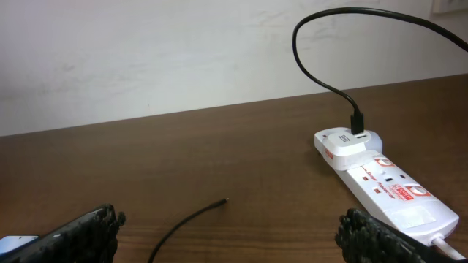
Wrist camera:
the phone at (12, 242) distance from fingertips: 42.1 cm
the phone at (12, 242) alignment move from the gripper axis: 31.9 cm to the left; 21.7 cm down
